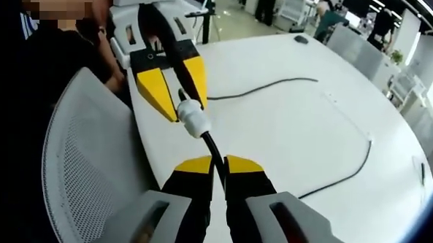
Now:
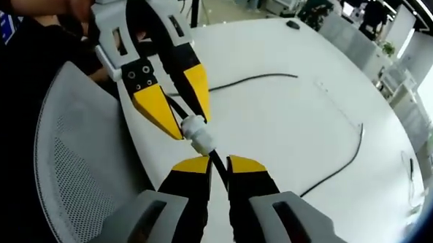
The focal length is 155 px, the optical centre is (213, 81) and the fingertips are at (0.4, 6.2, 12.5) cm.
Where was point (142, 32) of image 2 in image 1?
[153, 36]
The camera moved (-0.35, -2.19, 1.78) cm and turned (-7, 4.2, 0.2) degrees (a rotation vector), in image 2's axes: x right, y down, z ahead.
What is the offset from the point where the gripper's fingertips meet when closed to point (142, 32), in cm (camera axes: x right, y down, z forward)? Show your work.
In image 1: (153, 36)
Lens distortion: too large to triangulate
Estimated depth ≈ 14.5 cm
Right of the camera ≈ -7.5 cm
Down from the camera ≈ -5.2 cm
From the fingertips = (right, down, depth) − fingertips = (-7.5, -5.2, 14.5) − (0.4, 6.2, 12.5) = (-7.9, -11.4, 2.0) cm
Between the fingers? no
